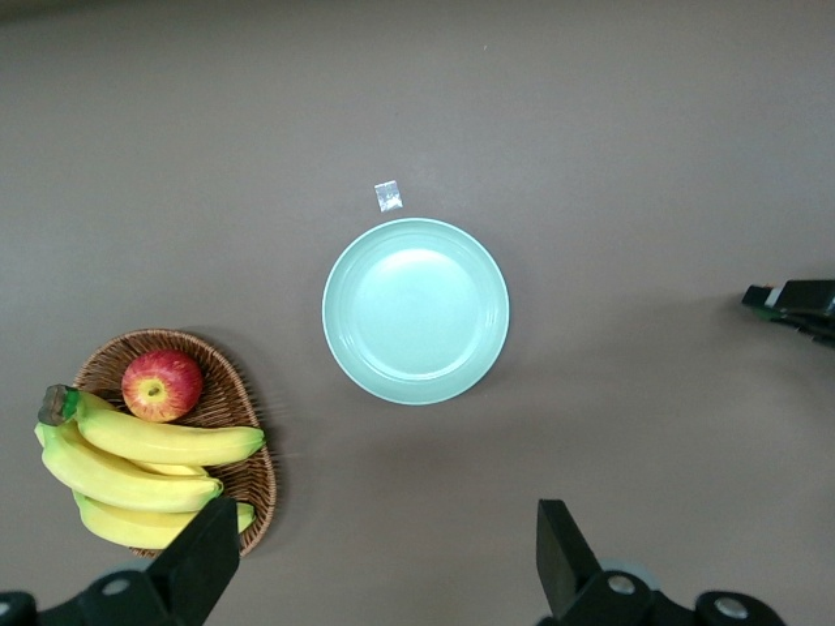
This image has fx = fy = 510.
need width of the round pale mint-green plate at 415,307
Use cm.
I'd say 19.6 cm.
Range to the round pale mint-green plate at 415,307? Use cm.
I'd say 54.7 cm.
